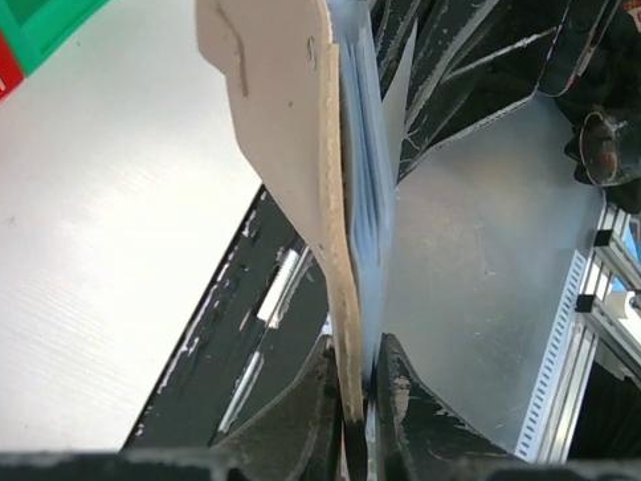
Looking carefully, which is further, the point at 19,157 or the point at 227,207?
the point at 227,207

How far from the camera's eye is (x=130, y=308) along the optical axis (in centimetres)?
43.7

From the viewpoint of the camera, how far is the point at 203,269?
47.3 cm

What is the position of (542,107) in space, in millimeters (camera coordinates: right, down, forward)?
(306, -182, 775)

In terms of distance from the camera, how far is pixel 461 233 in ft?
2.163

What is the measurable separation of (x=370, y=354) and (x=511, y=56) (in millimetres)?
118

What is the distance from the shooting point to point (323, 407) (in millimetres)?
93

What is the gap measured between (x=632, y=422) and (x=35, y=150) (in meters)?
1.037

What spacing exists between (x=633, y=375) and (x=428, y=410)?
40.54 inches

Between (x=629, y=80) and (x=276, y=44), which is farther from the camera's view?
(x=629, y=80)

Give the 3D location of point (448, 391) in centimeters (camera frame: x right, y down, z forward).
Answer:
(14.5, 17.1, 63.2)

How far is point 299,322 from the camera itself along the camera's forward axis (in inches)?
20.51

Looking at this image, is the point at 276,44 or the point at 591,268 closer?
the point at 276,44

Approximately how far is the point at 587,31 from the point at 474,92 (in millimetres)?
38

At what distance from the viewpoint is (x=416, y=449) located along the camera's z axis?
0.073 m

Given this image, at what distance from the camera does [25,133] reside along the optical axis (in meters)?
0.405

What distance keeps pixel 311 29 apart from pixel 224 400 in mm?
409

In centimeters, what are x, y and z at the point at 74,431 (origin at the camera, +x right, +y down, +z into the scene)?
(-17.1, 13.4, 40.8)

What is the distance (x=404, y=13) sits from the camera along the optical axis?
0.145m

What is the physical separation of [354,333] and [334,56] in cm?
5.1

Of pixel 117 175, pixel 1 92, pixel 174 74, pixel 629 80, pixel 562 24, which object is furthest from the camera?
pixel 629 80

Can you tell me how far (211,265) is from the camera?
477mm

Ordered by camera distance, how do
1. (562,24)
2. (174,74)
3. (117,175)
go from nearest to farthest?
(562,24) → (117,175) → (174,74)
